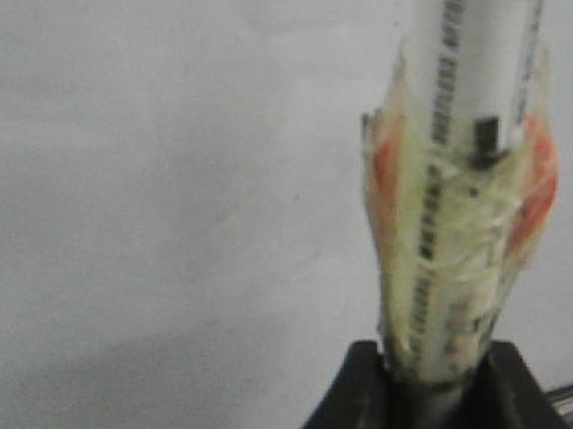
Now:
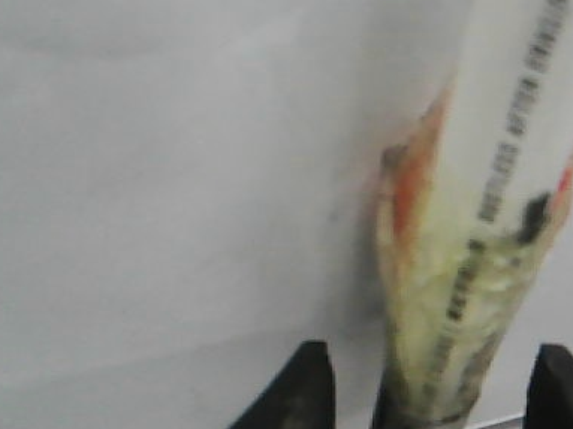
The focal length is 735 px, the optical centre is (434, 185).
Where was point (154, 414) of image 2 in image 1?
out of view
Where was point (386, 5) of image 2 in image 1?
[258, 82]
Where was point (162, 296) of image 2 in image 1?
[21, 311]
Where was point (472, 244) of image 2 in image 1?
moved
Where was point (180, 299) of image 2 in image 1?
[36, 315]
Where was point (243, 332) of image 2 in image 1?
[82, 354]
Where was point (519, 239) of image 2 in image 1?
moved
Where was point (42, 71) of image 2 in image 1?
out of view
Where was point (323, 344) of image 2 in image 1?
on the gripper
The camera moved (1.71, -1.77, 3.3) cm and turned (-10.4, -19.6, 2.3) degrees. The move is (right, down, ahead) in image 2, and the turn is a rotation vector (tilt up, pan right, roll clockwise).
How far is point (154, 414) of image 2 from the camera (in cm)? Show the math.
In image 1: out of view, so can't triangulate
Estimated depth ≈ 12.5 cm
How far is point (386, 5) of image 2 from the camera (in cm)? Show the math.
In image 1: (258, 82)
Lens distortion: small
Without the rotation = (258, 82) rotated by (10.4, 19.6, -2.3) degrees = (505, -54)
Parallax in x = 505 − 386 = 119 px
Pixels from centre = 505 − 434 = 71 px
Depth = (focal length × move right − pixels from centre × move ahead) ÷ parallax = (735 × 1.71 − 71 × 3.3) ÷ 119 = (1256.85 − 234.3) ÷ 119 = 1022.55 ÷ 119 = 8.6 cm
